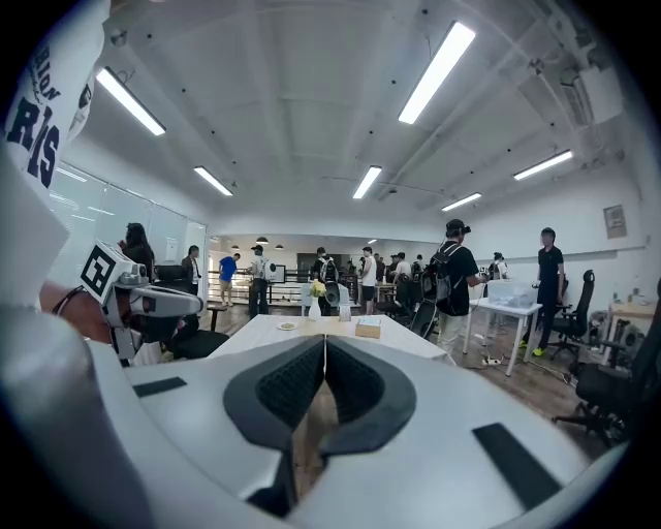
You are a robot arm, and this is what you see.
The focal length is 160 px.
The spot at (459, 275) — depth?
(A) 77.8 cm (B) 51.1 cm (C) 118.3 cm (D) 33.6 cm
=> (C) 118.3 cm
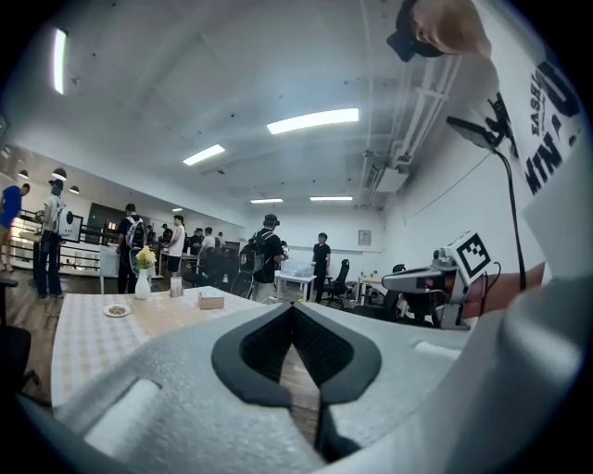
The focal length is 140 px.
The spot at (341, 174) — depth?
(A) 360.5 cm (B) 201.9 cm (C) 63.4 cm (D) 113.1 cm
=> (A) 360.5 cm
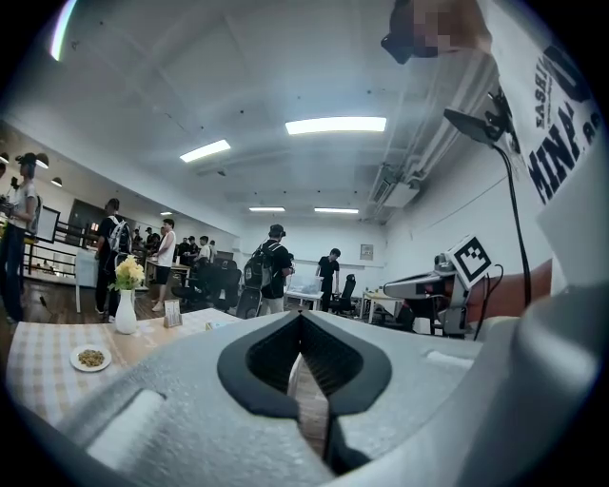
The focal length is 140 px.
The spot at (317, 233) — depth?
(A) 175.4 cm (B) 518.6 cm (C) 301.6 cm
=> (B) 518.6 cm
